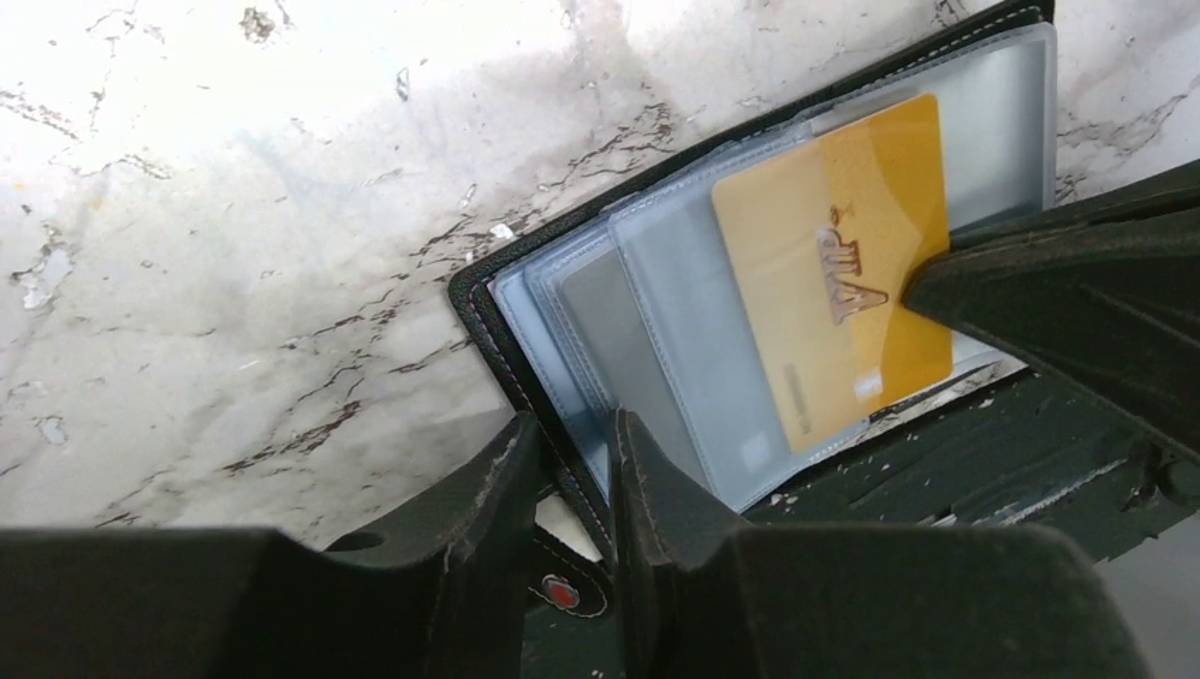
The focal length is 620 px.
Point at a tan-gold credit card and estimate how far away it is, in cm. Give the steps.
Pixel: (831, 212)
Edge pixels: (746, 309), (946, 247)
Size in the image = √((946 − 746)² + (309 − 247)²) = 209 px
Actual size ≈ 5.4 cm
Distance from the camera = focal length × actual size ÷ size in the image = 620 × 5.4 ÷ 209 = 16.0 cm
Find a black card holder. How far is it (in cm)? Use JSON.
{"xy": [885, 67], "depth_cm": 15.6}
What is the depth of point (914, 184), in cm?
14.5
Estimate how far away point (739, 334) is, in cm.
15.6
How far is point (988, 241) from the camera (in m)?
0.149
